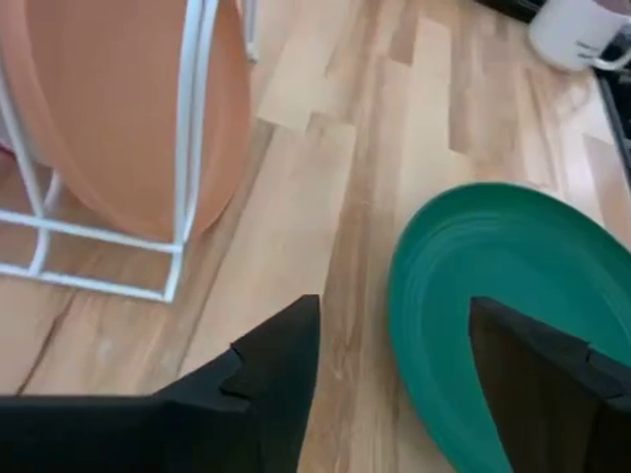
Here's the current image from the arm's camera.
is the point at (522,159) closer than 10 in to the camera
No.
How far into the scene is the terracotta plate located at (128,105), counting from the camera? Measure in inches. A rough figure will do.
About 9 in.
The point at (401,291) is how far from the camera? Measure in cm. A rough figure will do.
I'd say 30 cm.
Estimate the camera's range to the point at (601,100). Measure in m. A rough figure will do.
It's about 0.55 m away.
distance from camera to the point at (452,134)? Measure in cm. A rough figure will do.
Roughly 42 cm from the viewpoint.
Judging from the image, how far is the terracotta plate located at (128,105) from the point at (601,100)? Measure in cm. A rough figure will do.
It's about 60 cm.
